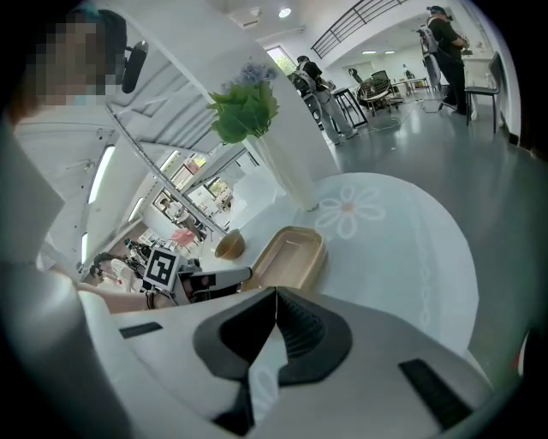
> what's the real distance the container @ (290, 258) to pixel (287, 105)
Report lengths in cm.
roughly 46.9 cm
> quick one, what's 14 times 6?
84
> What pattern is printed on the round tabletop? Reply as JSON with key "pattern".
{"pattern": "flower"}
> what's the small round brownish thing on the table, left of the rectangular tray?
A small bowl
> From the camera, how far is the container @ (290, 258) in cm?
roughly 22.7 cm
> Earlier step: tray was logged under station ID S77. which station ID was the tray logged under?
S77
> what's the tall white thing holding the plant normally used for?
It's a vase, normally used to hold and display flowers.
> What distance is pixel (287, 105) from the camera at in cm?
roughly 34.3 cm
